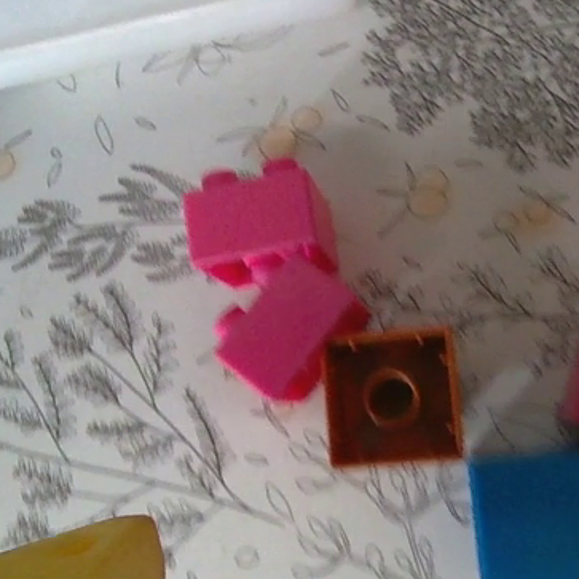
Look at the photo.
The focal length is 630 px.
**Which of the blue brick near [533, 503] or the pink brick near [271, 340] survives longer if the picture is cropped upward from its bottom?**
The pink brick

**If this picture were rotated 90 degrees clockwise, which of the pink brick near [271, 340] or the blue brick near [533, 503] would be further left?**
The blue brick

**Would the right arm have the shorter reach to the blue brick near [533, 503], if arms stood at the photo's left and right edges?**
Yes

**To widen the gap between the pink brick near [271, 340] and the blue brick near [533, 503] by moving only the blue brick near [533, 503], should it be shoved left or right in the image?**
Right

